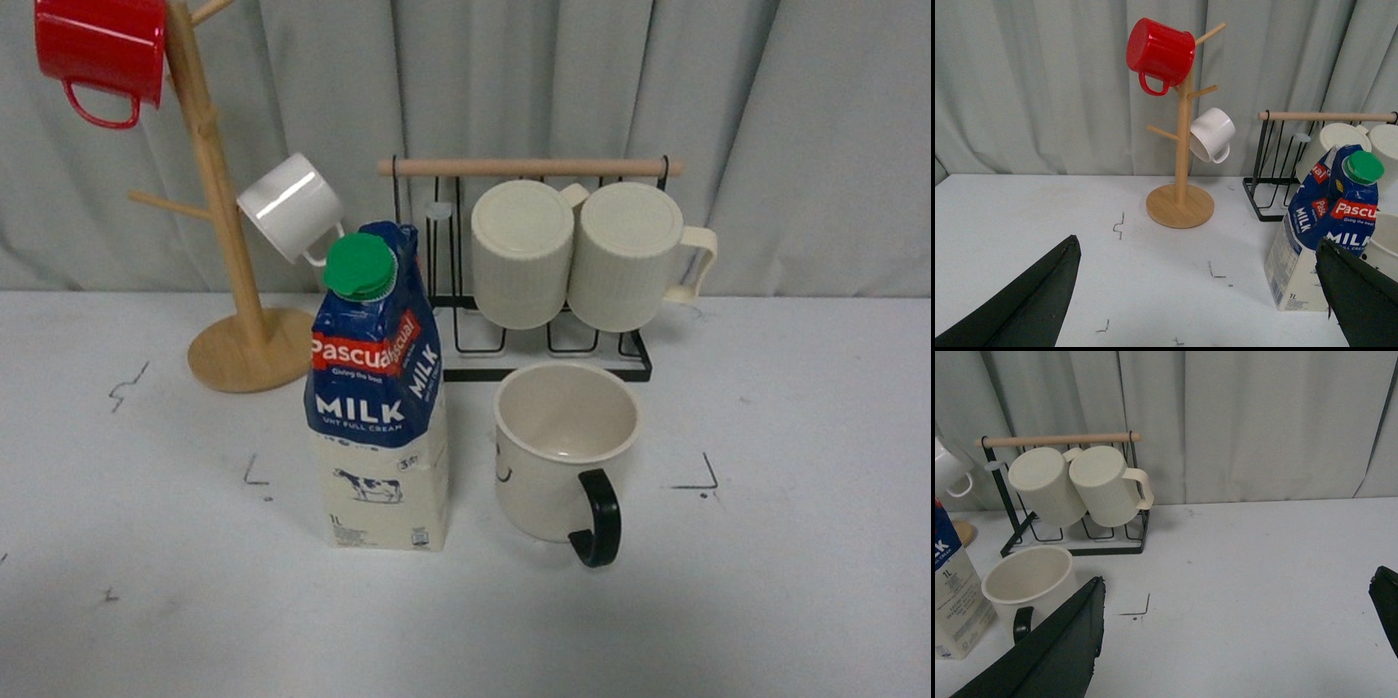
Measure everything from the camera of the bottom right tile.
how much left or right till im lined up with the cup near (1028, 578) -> Left: 221 millimeters.
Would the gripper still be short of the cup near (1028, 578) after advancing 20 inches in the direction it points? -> No.
